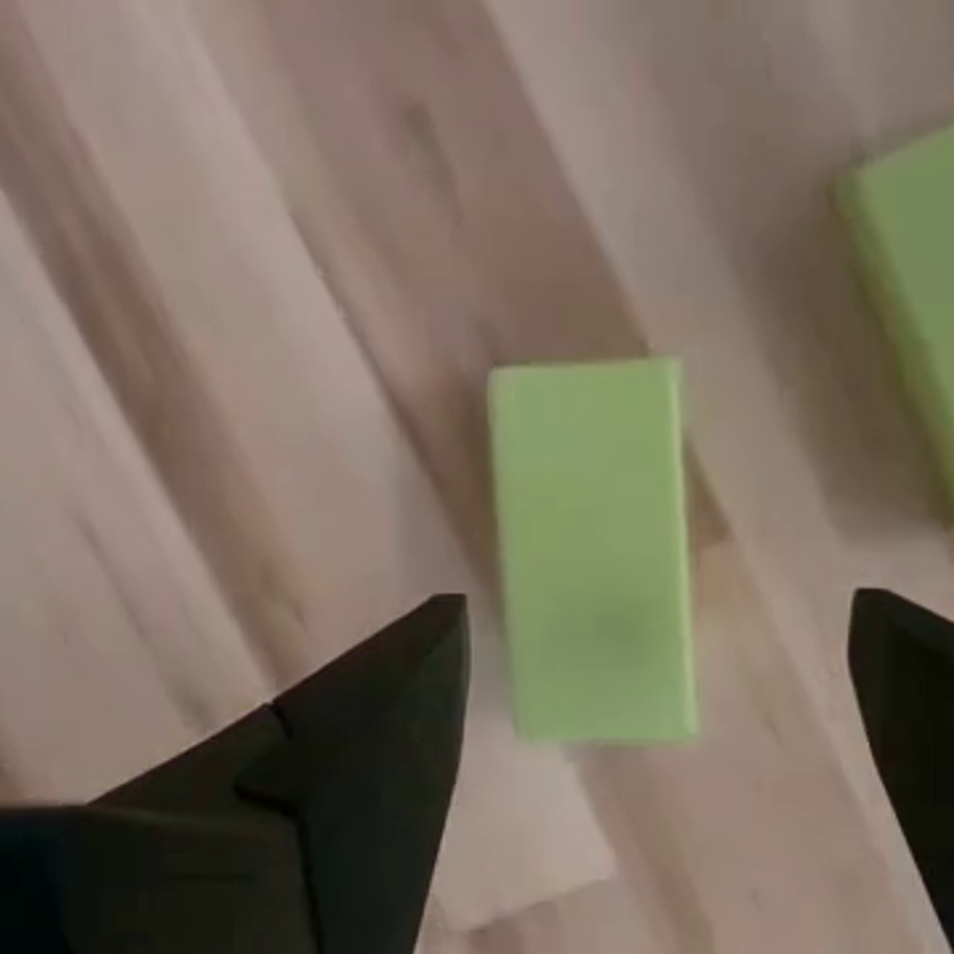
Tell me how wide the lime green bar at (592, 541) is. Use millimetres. 31
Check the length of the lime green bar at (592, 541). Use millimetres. 62
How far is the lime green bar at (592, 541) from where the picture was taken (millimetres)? 139
